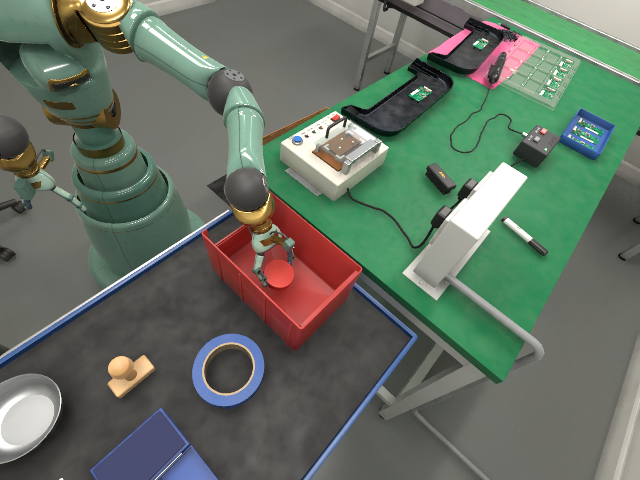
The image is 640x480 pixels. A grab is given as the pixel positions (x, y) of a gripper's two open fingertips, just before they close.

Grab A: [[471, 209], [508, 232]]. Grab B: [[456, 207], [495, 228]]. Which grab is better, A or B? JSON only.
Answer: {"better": "B", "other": "finger_hits_object"}

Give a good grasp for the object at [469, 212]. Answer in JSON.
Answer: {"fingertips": [[464, 197], [500, 220]]}

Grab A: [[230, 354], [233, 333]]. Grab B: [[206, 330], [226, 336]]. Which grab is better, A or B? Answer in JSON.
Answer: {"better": "A", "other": "finger_hits_object"}

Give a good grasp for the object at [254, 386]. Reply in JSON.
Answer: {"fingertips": [[188, 388], [214, 377]]}

